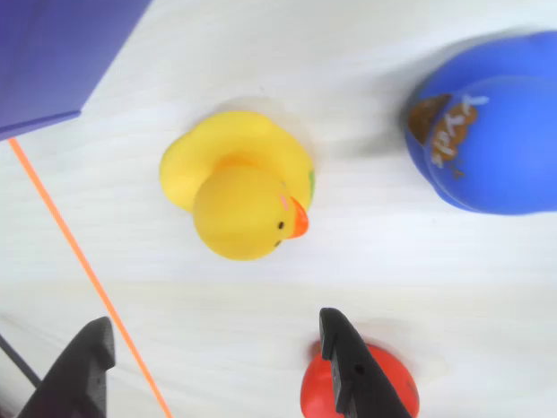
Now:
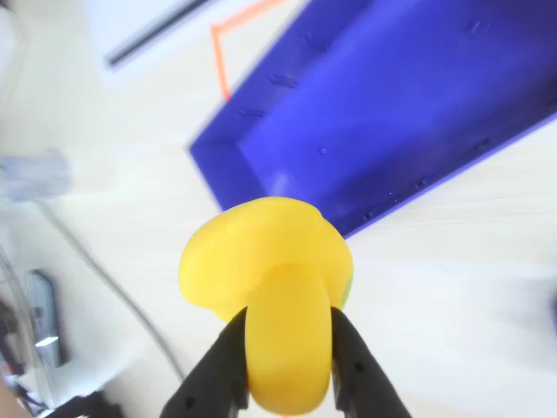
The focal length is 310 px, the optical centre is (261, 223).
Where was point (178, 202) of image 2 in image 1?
out of view
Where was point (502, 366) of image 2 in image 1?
[346, 209]
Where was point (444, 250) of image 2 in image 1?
[280, 66]
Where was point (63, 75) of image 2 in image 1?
out of view
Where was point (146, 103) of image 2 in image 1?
out of view
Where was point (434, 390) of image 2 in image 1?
[277, 252]
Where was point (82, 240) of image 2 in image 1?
out of view
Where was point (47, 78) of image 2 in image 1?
out of view
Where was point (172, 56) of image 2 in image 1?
out of view
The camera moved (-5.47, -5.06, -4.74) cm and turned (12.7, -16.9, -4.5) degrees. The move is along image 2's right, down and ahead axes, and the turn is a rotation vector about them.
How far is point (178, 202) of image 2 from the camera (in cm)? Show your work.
Same point in image 1: out of view, so can't triangulate
Depth by eye ≈ 30.5 cm
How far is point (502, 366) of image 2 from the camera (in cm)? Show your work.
Same point in image 1: (346, 209)
Lens distortion: small
Corrected for the turn = (346, 209) rotated by (-12.7, 16.9, 4.5) degrees = (458, 294)
Parallax in y = 294 − 366 = -72 px
Pixels from centre = 294 − 223 = 71 px
Depth = (focal length × move down − pixels from centre × move ahead) / parallax = (310 × (-5.06) − 71 × (-4.74)) / (-72) = (-1568.6 − (-336.54)) / (-72) = -1232.06 / (-72) = 17.1 cm
